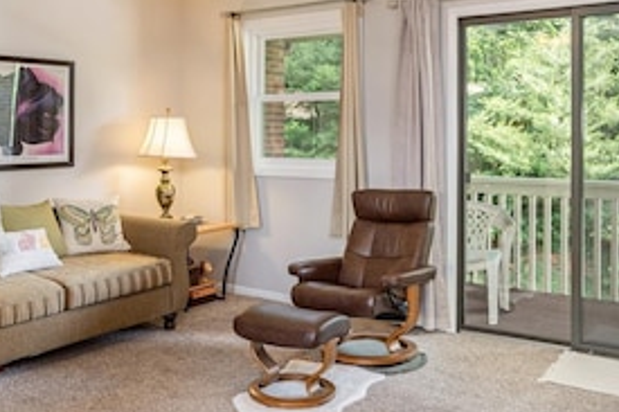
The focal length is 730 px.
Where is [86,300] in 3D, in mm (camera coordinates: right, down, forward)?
(-1249, 520, 4092)

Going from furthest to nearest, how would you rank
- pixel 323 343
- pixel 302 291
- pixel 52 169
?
pixel 52 169 > pixel 302 291 > pixel 323 343

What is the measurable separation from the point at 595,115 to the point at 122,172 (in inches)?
130

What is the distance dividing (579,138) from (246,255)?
2563 millimetres

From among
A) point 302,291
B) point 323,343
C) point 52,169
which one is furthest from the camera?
point 52,169

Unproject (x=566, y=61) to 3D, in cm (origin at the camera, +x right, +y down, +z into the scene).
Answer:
(150, -86, 437)

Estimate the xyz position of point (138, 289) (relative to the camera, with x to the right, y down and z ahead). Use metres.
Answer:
(-1.04, 0.49, 4.44)

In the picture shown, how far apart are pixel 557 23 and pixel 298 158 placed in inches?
79.6

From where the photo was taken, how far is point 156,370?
395 cm

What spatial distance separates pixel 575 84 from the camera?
14.2 ft

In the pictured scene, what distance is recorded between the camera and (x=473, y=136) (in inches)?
187

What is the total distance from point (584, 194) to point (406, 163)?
3.49 feet

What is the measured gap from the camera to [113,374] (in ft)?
12.7

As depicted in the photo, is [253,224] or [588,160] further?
[253,224]

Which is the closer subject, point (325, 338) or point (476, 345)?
point (325, 338)

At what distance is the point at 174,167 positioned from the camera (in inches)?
235

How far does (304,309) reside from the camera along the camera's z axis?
3.92 metres

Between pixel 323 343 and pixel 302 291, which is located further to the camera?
pixel 302 291

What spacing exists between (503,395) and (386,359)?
2.11 feet

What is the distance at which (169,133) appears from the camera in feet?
17.6

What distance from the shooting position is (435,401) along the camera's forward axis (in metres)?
3.61

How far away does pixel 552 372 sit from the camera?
408cm

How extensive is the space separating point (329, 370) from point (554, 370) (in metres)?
1.22
